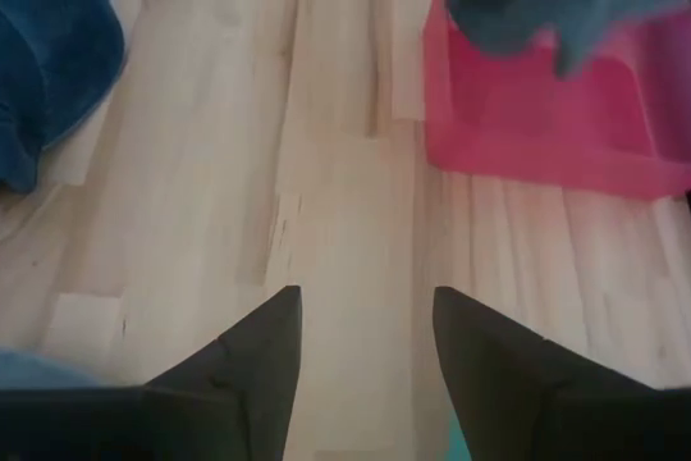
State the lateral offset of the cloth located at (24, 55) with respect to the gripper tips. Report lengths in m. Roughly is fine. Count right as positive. -0.22
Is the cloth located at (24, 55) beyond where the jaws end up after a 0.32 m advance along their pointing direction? no
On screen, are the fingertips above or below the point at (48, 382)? above
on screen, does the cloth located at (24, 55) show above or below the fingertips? above
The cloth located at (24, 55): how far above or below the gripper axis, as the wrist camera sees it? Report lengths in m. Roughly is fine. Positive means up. 0.07
